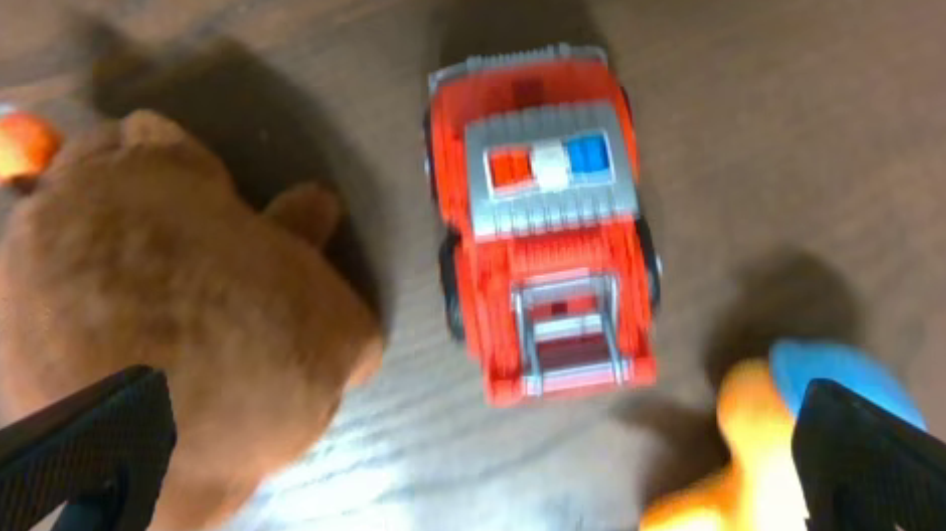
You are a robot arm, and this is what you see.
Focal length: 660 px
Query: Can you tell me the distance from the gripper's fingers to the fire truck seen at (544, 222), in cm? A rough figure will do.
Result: Around 7 centimeters
